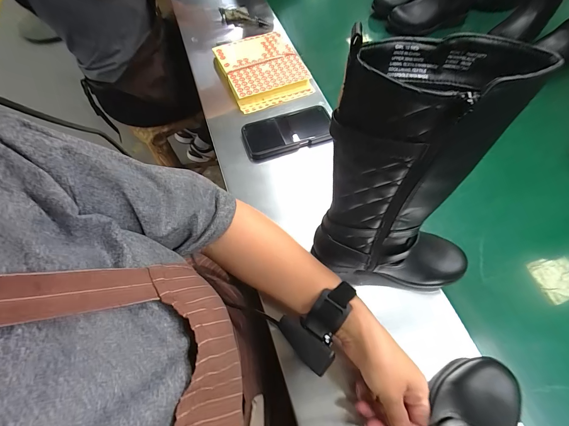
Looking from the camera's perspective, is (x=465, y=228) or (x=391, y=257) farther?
(x=465, y=228)

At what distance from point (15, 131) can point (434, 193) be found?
0.31 meters

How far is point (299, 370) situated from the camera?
367mm

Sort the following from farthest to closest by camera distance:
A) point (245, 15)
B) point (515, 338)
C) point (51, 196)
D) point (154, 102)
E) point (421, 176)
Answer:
point (154, 102), point (245, 15), point (515, 338), point (421, 176), point (51, 196)

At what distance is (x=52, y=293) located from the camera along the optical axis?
151 millimetres

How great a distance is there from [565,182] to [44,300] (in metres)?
0.72

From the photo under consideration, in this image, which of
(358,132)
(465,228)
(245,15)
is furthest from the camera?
(245,15)

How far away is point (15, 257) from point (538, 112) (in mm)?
777

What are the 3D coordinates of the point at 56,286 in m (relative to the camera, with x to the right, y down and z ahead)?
(-0.124, 0.040, 0.153)

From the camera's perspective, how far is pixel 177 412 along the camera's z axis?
185mm

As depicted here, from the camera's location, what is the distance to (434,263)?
36.2cm

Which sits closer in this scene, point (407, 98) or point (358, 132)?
point (407, 98)

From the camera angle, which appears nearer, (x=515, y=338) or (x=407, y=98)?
(x=407, y=98)

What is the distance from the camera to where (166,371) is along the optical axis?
0.19 meters

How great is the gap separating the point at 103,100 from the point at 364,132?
0.87m

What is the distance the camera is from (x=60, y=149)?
18.1cm

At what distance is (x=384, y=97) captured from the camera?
175mm

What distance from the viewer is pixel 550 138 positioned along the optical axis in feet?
1.73

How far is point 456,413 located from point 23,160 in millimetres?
410

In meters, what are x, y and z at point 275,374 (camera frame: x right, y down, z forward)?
(-0.013, 0.241, 0.422)

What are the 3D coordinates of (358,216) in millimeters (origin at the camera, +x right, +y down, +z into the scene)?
(80, 4, 303)

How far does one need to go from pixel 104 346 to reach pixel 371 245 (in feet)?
0.89

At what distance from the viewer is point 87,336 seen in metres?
0.16
